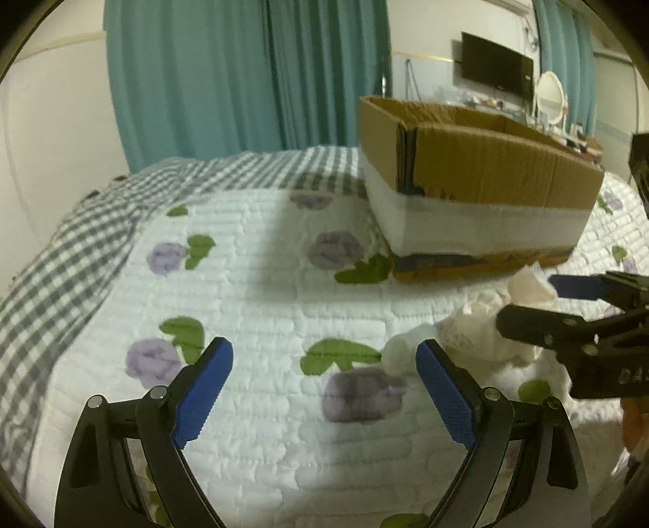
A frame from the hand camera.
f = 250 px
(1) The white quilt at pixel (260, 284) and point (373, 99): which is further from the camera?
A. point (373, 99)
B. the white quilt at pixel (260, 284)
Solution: A
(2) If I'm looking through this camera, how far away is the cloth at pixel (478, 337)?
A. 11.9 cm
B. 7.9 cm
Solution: A
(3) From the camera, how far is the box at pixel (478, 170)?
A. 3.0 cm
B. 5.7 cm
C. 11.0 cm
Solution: C
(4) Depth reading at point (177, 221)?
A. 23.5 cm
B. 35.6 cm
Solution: A
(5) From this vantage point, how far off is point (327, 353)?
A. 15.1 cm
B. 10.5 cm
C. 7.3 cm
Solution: A
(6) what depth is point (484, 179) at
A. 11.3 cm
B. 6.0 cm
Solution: A
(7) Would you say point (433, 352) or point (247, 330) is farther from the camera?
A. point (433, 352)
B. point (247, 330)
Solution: B
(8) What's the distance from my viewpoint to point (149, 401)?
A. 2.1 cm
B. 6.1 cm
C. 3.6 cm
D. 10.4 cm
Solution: B
